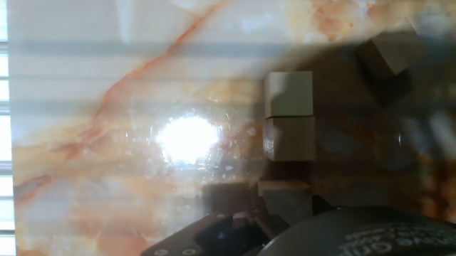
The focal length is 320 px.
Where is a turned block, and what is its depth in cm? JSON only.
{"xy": [395, 50], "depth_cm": 22.1}
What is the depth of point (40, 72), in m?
0.24
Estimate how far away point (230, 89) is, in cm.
24.7
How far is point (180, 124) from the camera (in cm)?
24.6
